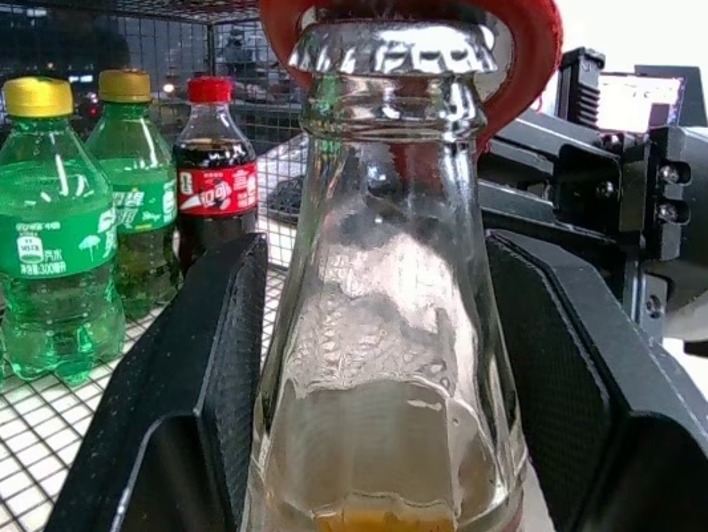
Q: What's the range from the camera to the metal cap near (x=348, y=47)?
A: 2.9 inches
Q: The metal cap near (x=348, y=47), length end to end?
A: 1.1 inches
